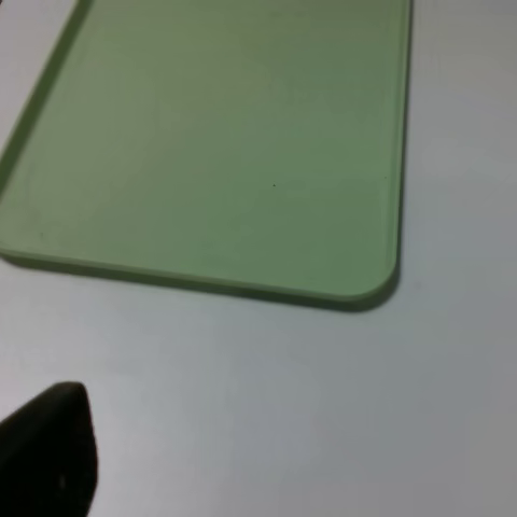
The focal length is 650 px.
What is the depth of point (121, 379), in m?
0.360
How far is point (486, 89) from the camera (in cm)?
50.6
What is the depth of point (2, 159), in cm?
42.9
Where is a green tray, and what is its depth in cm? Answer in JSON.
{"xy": [206, 144], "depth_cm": 45.2}
